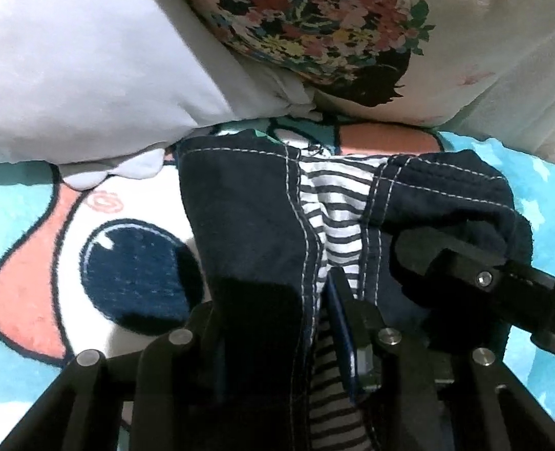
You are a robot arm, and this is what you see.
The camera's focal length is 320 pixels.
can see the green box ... N
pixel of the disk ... no disk in view
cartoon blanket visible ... Y
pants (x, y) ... [247, 219]
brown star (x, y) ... not in this picture
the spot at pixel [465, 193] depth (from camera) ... 11.6 centimetres
